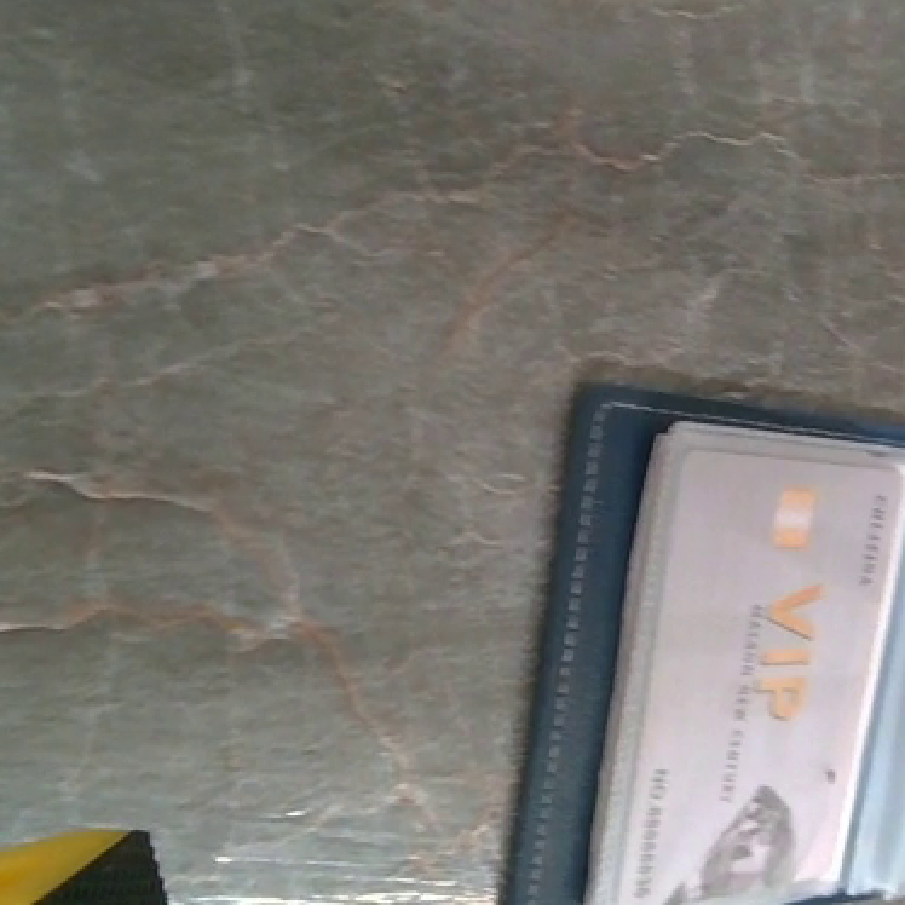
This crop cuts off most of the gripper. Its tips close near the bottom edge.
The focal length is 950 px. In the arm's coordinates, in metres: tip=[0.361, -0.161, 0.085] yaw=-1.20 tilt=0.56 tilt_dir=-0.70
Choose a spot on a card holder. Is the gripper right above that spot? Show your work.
Card holder: at (618, 424)
Where the gripper would land: (400, 665)
Error right in the picture ≈ 0.038 m
Error up in the picture ≈ 0.038 m
Picture right, in the arm's axes = (cos(yaw), sin(yaw)) = (cos(-1.20), sin(-1.20)) = (0.362, -0.932)
Picture up, in the arm's axes = (-sin(yaw), cos(yaw)) = (0.932, 0.362)
Move = error right · picture right + error up · picture up = 0.038 · (0.362, -0.932) + 0.038 · (0.932, 0.362) = (0.049, -0.022) m
Target = tip + move = (0.361, -0.161) + (0.049, -0.022) = (0.410, -0.183) m
Distance to move = √(0.049² + (-0.022)²) = 0.054 m
Lined up (within 0.02 m)? 0.054 ≥ 0.02, so no
